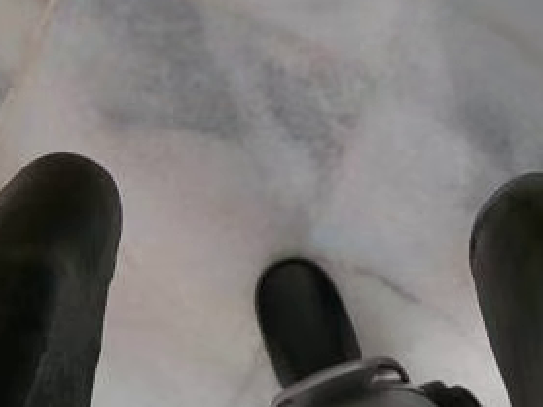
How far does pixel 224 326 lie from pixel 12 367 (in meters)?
0.596

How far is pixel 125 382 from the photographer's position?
25.62 inches

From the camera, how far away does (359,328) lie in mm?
653

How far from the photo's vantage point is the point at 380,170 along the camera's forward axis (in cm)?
64.9

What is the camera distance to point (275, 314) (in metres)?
0.624

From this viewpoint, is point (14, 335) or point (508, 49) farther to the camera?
point (508, 49)

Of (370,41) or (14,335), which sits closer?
(14,335)

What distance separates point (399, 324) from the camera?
2.146ft

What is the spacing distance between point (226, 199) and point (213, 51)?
12.2 cm

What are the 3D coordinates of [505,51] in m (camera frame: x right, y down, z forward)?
(0.190, -0.124, 0.649)

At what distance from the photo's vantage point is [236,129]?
64.6 centimetres

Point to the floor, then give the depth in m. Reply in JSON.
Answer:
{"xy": [197, 84], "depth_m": 0.644}

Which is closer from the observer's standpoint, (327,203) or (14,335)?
(14,335)

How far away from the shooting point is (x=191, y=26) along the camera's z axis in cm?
64.2

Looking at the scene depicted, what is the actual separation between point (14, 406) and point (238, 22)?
23.85 inches

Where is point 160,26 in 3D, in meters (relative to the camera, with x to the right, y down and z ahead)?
(-0.092, -0.146, 0.641)

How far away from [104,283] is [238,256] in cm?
55.2

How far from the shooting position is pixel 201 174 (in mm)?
647
